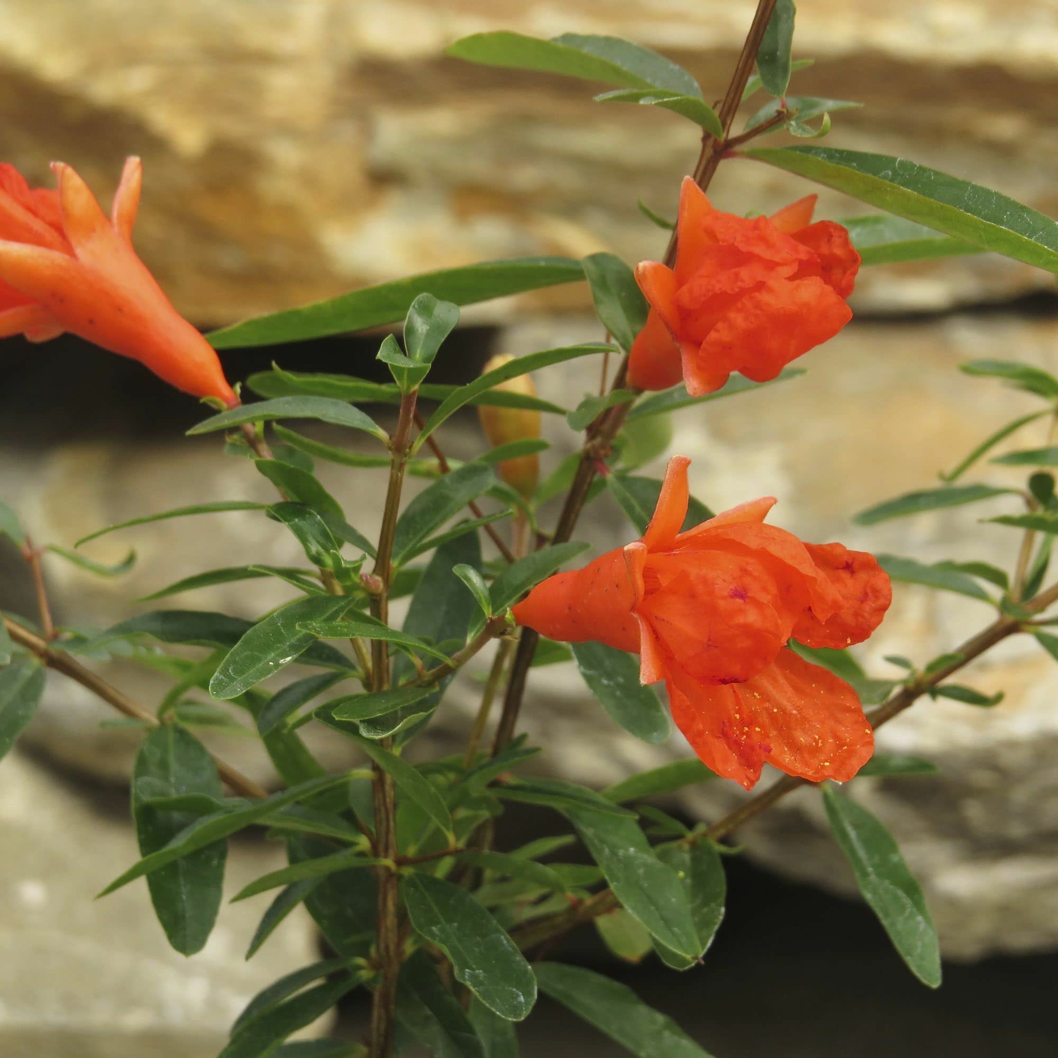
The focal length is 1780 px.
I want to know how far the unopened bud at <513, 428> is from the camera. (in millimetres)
I'd estimate 240mm.
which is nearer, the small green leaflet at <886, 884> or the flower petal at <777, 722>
Should be the flower petal.
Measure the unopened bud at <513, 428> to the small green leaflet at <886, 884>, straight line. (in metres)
Around 0.079m.
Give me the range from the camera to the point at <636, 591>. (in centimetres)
It's 18.1cm away.
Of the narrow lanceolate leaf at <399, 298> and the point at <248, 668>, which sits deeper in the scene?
The narrow lanceolate leaf at <399, 298>.
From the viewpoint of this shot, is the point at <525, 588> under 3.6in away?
No
